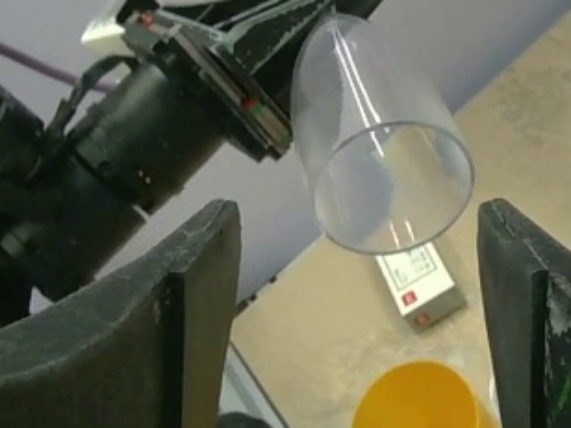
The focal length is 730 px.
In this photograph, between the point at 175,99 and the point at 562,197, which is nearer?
the point at 175,99

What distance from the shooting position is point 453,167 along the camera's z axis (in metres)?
0.230

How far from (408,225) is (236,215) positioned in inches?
4.24

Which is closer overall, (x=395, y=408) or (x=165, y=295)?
(x=165, y=295)

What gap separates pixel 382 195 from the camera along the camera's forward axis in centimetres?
24.0

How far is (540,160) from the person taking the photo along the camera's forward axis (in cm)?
72.0

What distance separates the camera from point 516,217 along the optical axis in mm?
128

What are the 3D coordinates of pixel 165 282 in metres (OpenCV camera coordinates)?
(-0.016, 0.009, 0.103)

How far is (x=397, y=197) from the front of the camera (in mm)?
240

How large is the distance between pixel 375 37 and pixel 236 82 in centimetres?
7.3

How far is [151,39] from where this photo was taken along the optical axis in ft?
1.100

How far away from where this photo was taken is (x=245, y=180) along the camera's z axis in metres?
0.800

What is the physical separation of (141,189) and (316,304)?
17.55 inches

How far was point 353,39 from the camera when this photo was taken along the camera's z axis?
0.274 meters

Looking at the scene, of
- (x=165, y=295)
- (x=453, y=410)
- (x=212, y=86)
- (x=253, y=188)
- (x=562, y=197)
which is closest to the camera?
(x=165, y=295)

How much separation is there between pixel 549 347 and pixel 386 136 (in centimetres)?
15.0

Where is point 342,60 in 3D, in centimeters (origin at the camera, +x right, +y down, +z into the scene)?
(2.1, -5.6, 26.2)

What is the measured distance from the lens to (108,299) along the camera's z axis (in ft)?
0.321

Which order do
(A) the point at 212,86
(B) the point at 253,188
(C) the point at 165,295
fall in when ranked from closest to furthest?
(C) the point at 165,295, (A) the point at 212,86, (B) the point at 253,188

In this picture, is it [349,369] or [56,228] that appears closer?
[56,228]

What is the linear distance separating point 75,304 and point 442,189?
160 mm

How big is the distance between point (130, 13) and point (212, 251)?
1.082 ft

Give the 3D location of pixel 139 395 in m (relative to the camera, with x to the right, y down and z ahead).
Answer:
(-0.016, 0.021, 0.088)
